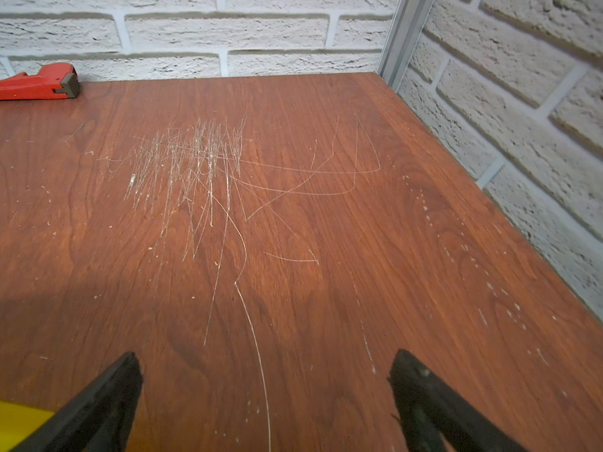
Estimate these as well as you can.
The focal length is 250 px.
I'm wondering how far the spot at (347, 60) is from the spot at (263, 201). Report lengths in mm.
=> 343 mm
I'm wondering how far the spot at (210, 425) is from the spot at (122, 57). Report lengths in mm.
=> 458 mm
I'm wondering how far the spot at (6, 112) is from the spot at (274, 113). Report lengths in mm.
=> 330 mm
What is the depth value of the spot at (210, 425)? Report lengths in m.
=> 0.136 m
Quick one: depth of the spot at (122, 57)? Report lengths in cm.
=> 34.4 cm
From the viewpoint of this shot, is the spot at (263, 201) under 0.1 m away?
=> no
